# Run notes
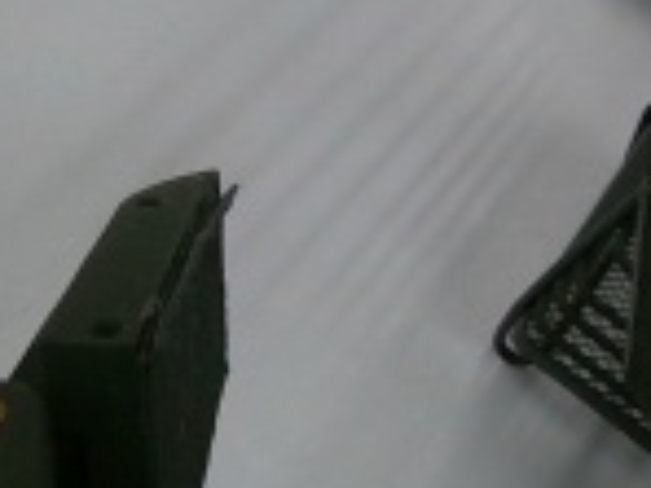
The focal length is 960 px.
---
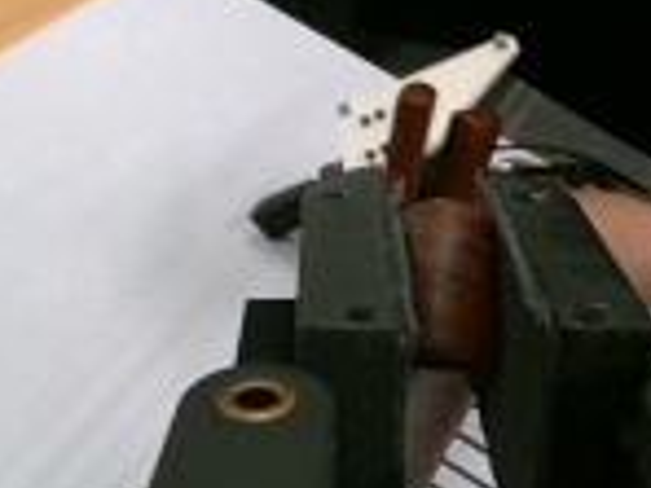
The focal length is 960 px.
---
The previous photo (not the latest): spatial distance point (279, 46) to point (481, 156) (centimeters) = 5.9
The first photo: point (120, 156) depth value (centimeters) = 22.7
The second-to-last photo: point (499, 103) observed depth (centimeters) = 25.2
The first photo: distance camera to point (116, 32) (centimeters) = 23.7
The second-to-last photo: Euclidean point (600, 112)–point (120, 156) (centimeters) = 12.8
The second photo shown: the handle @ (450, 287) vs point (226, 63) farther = point (226, 63)
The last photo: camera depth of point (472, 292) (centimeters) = 9.8
